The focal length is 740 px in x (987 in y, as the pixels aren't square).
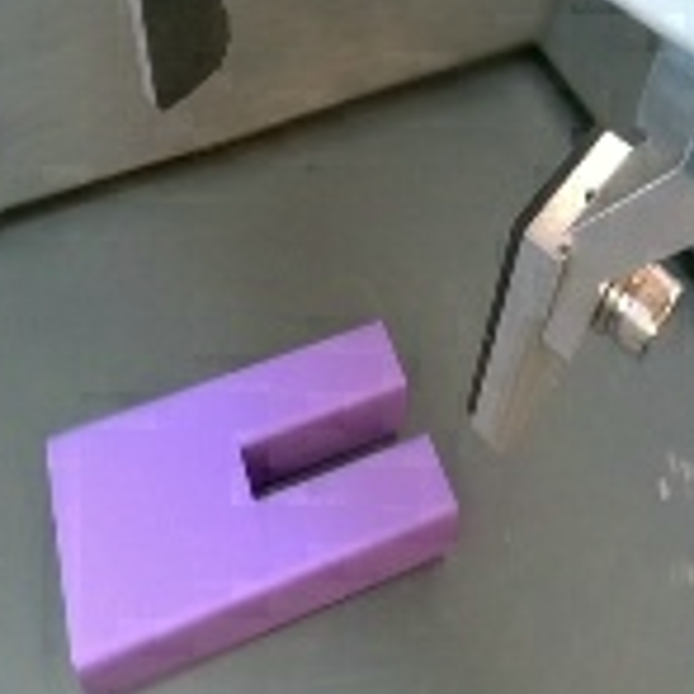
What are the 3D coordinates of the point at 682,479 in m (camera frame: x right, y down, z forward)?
(0.100, 0.030, 0.227)

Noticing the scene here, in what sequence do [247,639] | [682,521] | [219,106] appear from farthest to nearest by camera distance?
[219,106] → [682,521] → [247,639]

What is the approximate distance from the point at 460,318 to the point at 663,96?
5.85 inches

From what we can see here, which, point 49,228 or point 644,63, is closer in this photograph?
point 49,228

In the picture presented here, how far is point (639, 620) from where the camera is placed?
20.5 centimetres

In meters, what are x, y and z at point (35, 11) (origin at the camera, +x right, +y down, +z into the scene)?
(-0.109, -0.088, 0.249)

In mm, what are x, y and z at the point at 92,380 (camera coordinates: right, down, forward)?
(-82, 8, 231)

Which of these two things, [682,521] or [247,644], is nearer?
[247,644]

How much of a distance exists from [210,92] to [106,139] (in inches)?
1.60

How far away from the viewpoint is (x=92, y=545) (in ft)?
0.597

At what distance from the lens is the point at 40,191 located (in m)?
0.257

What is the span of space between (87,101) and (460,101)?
14.8 cm

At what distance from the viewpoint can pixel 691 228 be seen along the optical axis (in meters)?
0.105

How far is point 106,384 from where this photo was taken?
23.0 centimetres

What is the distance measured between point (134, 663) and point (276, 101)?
0.169m

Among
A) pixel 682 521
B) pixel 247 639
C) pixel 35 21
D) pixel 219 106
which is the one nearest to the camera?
pixel 247 639

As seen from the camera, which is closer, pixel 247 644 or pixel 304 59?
pixel 247 644

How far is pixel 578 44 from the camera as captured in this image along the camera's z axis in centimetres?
30.5

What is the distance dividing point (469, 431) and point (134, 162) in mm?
141

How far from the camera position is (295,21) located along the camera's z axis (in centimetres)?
28.0

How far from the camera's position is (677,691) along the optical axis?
0.196m

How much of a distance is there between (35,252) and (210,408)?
0.097 metres

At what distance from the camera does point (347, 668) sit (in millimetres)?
193
